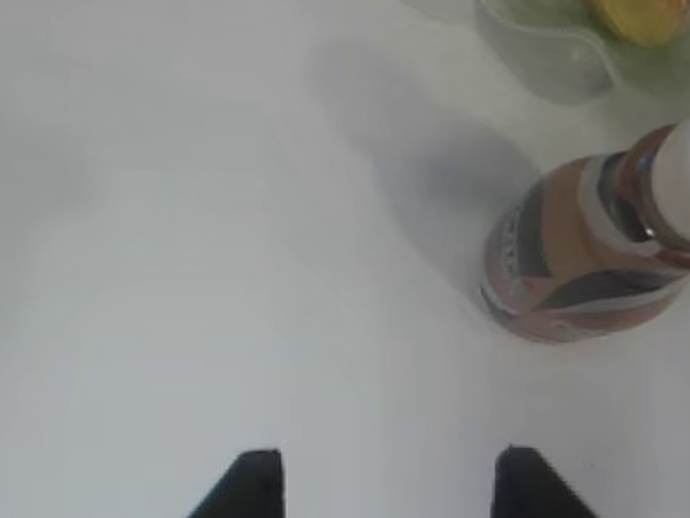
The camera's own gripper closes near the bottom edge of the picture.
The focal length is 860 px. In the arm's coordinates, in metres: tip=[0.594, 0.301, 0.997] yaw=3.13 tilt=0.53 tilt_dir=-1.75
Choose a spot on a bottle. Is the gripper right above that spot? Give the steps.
Bottle: pixel (604, 243)
Spot straight below the gripper: (322, 447)
Error right in the image ≈ 0.072 m
Error up in the image ≈ 0.061 m
Image right, in the arm's axes = (cos(yaw), sin(yaw)) = (cos(3.13), sin(3.13)) = (-1.000, 0.012)
Image up, in the arm's axes = (-sin(yaw), cos(yaw)) = (-0.012, -1.000)
Move = error right × image right + error up × image up = 0.072 × (-1.000, 0.012) + 0.061 × (-0.012, -1.000) = (-0.073, -0.060) m
Target = tip + move = (0.594, 0.301) + (-0.073, -0.060) = (0.521, 0.241) m
Length of the move = √((-0.073)² + (-0.060)²) = 0.094 m
Lined up (within 0.02 m)? 0.094 ≥ 0.02, so no
